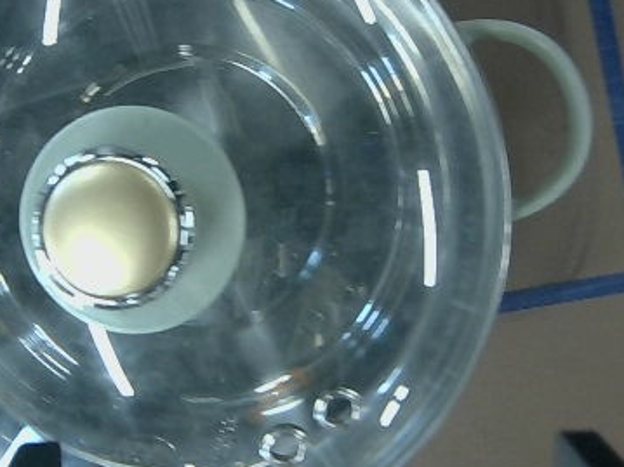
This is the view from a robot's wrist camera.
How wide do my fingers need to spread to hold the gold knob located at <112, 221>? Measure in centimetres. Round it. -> It's about 4 cm across.
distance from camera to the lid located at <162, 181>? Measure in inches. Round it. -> 9 in.
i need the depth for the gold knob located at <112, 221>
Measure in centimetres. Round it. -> Maybe 24 cm.
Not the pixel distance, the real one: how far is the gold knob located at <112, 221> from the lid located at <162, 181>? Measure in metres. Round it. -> That's roughly 0.02 m.
